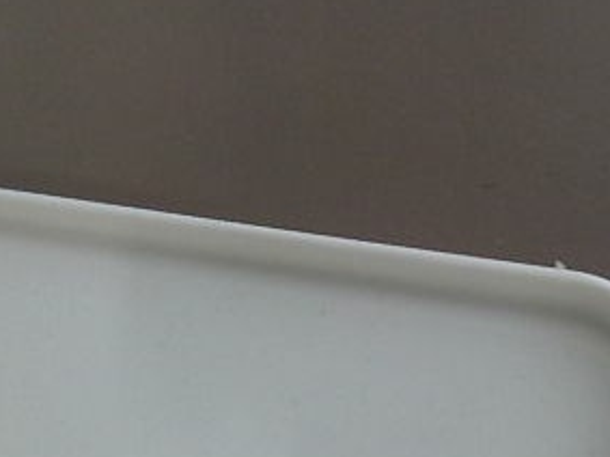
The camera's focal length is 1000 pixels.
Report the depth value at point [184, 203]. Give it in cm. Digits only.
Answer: 28.7
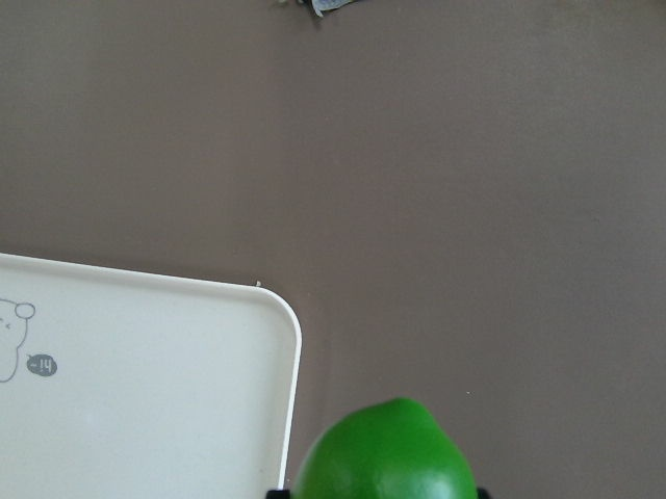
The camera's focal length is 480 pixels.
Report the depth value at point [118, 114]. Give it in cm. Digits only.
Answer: 37.0
